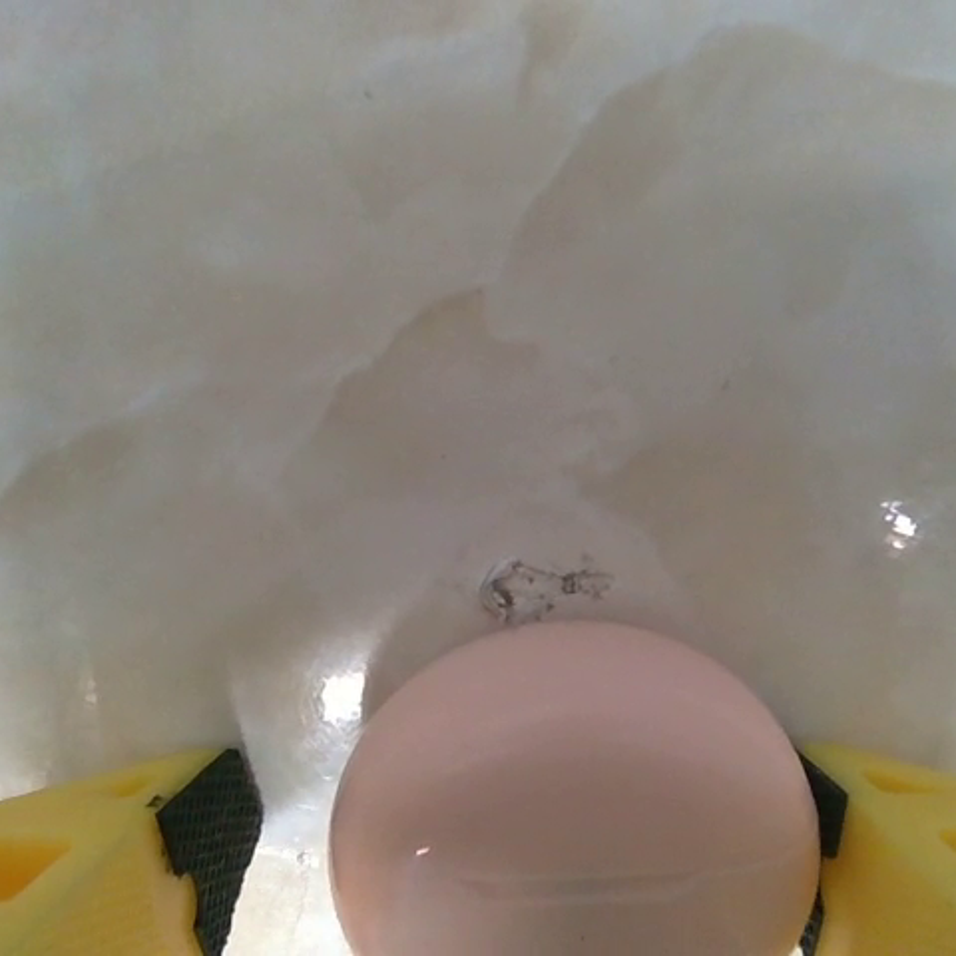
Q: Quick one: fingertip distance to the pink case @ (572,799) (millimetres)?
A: 23
